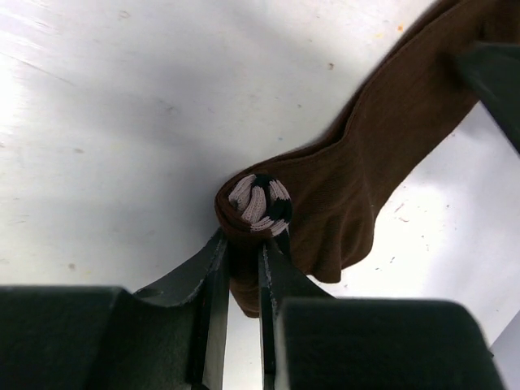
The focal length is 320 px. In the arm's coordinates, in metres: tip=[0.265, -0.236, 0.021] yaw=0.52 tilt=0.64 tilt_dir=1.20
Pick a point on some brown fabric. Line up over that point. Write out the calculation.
Brown fabric: pixel (340, 179)
Spot straight below the gripper: (233, 220)
Offset right in the picture ≈ 0.056 m
Offset up in the picture ≈ 0.017 m
Picture right, in the arm's axes = (cos(yaw), sin(yaw)) = (cos(0.52), sin(0.52)) = (0.868, 0.497)
Picture up, in the arm's axes = (-sin(yaw), cos(yaw)) = (-0.497, 0.868)
Move = offset right · picture right + offset up · picture up = 0.056 · (0.868, 0.497) + 0.017 · (-0.497, 0.868) = (0.040, 0.043) m
Target = tip + move = (0.265, -0.236) + (0.040, 0.043) = (0.305, -0.193) m
Distance to move = √(0.040² + 0.043²) = 0.059 m
Lined up already (within 0.02 m)? 0.059 ≥ 0.02, so no
